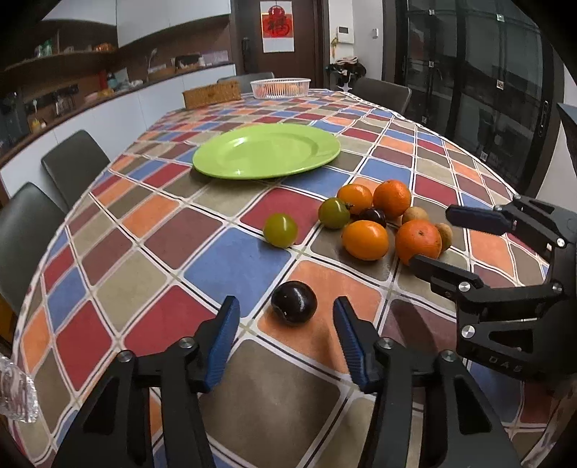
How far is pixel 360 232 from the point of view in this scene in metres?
0.159

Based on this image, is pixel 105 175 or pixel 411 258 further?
pixel 105 175

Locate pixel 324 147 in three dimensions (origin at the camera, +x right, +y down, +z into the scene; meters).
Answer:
(0.055, -0.141, 0.299)

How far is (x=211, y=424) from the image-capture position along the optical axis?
9.0 centimetres

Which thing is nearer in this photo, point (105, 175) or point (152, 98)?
point (105, 175)

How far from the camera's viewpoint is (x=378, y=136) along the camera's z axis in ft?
1.266

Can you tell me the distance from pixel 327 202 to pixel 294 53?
2.507 meters

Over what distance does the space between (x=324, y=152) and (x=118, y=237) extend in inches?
11.32

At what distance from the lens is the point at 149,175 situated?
316 mm

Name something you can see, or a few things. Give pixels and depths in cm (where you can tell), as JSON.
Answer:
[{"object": "green plate", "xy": [267, 155], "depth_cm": 30.7}, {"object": "large orange", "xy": [418, 240], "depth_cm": 14.4}, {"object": "table", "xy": [231, 266], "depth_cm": 17.1}, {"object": "clear plastic bottle", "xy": [16, 394]}, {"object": "small brown fruit", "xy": [444, 235], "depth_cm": 15.7}, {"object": "white basket", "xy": [280, 87], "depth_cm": 73.3}]

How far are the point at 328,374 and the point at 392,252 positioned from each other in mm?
114

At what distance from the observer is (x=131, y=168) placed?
356 mm

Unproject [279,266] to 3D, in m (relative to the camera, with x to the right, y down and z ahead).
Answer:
(-0.005, 0.017, 0.171)

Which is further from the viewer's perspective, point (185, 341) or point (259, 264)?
point (259, 264)

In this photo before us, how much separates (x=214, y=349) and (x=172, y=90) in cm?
209.4

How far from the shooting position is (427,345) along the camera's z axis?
0.380ft

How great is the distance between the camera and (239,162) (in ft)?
0.970

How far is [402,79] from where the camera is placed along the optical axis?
1328 mm
